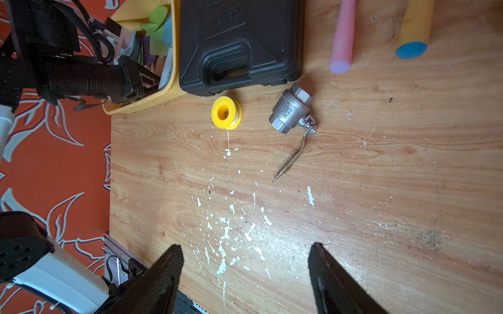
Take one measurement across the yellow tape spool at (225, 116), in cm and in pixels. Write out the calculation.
Real size ≈ 5.5 cm
Opposite edges: (224, 128), (229, 98)
Apparent size = √((229 - 224)² + (128 - 98)²) = 30 px
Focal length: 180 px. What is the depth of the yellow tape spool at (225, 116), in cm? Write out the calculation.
Distance = focal length × real size / apparent size = 180 × 5.5 / 30 = 33.0 cm
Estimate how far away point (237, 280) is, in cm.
35.7
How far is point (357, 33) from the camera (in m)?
0.244
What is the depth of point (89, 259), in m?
0.676
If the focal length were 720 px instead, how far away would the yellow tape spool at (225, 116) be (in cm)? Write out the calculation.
Distance = focal length × real size / apparent size = 720 × 5.5 / 30 = 132.0 cm
